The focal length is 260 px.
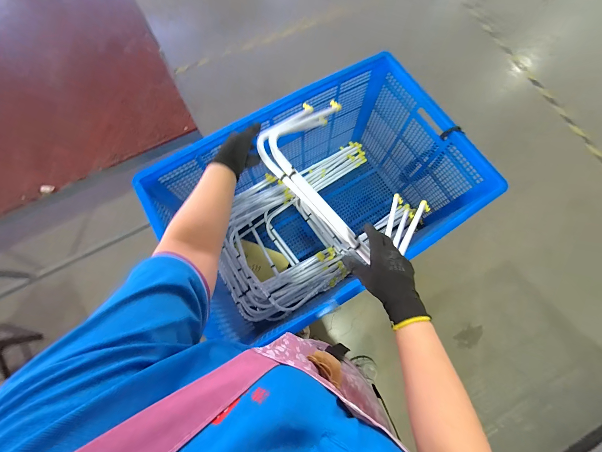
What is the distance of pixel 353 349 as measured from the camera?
4.279ft

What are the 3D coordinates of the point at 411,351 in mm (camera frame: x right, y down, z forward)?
(145, 164, 335)

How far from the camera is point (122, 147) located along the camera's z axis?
33.47 inches

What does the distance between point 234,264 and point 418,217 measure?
2.551 ft

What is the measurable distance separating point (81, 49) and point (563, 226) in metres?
2.828

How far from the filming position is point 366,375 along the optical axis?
1188mm

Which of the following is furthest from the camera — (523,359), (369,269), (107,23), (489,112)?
(489,112)

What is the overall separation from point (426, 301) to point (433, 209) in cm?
52.9

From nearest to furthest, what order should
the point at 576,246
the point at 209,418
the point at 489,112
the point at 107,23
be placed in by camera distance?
the point at 209,418
the point at 107,23
the point at 576,246
the point at 489,112

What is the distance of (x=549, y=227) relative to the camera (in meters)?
1.803

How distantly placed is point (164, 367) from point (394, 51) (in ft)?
9.272

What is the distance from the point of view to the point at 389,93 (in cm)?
105.7

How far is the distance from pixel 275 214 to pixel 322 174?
1.089ft

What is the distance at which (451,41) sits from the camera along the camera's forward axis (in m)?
2.141

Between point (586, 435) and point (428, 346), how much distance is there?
1817mm

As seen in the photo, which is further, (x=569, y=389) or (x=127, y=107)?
(x=569, y=389)

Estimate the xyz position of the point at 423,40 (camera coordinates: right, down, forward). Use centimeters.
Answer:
(107.7, -163.2, 225.1)

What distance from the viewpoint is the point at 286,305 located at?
1.147 metres

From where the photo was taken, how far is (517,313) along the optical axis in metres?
1.389

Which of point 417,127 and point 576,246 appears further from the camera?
point 576,246

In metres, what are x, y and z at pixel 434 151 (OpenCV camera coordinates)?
(0.539, -0.302, 1.037)

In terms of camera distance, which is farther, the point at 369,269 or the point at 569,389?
the point at 569,389

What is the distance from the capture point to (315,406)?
0.203m
